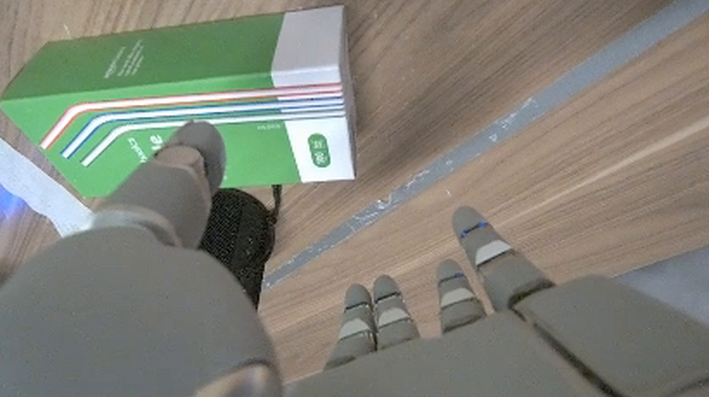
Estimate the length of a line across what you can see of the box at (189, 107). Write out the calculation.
Physical span ~ 19.5 cm
Edges: (16, 124), (350, 92)
Span in the image = sqrt((350 - 16)**2 + (124 - 92)**2) = 336 px
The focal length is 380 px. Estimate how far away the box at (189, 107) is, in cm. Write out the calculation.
Depth = focal length * physical span / span in the image = 380 * 19.5 / 336 = 22.1 cm
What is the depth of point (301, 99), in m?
0.206
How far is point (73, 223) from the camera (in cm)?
39.9
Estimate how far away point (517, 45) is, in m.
0.240
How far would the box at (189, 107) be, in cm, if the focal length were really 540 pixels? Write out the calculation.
Depth = focal length * physical span / span in the image = 540 * 19.5 / 336 = 31.3 cm
